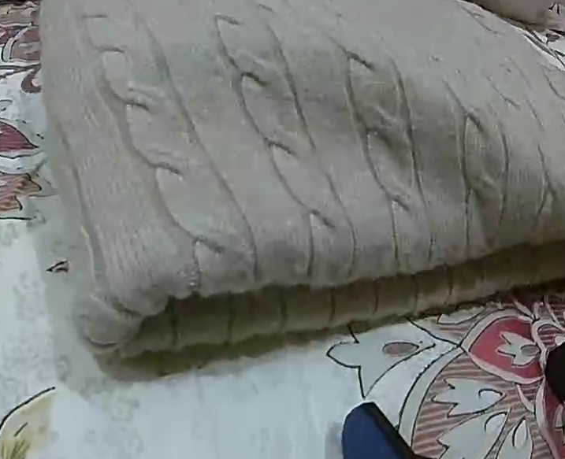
Measured from the camera, the spot at <409, 118> is 12.2 cm away.
Of the spot at <242, 25> and the spot at <98, 297>, the lower depth value goes to the spot at <98, 297>.
In the comparison between the spot at <108, 166> and the spot at <449, 416>, the closer to the camera is the spot at <108, 166>.
The estimated depth of the spot at <36, 113> from the camera is 16.6 cm.
From the viewpoint of this photo, the spot at <406, 182> is 12.5 cm away.
distance from the spot at <98, 297> to the spot at <449, 416> is roughly 10.4 cm
